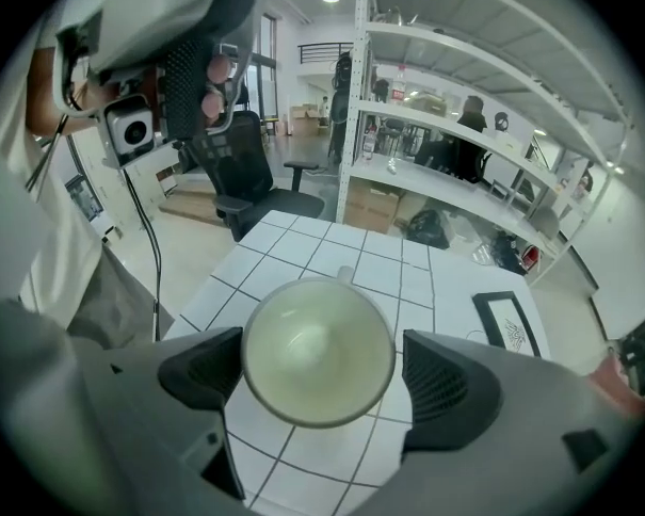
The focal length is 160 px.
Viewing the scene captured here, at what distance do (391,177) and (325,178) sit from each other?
41.33 inches

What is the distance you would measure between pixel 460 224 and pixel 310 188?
1430mm

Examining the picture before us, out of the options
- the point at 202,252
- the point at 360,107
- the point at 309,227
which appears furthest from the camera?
the point at 202,252

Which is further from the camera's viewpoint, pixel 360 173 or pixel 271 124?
pixel 271 124

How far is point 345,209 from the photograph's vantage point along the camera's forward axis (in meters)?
1.22

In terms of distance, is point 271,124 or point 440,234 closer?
point 440,234

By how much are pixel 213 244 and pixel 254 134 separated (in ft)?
3.66

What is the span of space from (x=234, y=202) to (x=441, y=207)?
1473 mm

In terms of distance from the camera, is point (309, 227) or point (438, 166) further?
point (438, 166)

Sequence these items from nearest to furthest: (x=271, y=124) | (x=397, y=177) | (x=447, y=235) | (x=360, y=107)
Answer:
(x=360, y=107), (x=397, y=177), (x=447, y=235), (x=271, y=124)

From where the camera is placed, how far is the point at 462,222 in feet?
3.62

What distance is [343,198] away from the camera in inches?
40.86

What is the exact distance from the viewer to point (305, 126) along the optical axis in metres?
4.32

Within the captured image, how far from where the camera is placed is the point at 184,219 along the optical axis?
1.68 metres

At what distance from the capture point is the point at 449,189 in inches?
34.60

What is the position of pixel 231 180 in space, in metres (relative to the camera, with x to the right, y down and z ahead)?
(-0.526, -0.448, 0.803)

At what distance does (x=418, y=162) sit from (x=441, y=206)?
870 mm

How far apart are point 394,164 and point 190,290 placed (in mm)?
1910

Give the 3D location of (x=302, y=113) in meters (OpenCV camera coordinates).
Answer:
(-0.621, -4.532, 3.983)

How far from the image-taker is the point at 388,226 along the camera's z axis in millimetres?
1137

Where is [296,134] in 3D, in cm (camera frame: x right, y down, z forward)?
(-84.6, -412.3, 454.2)

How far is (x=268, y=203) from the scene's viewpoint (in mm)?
980

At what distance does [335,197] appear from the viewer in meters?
1.41
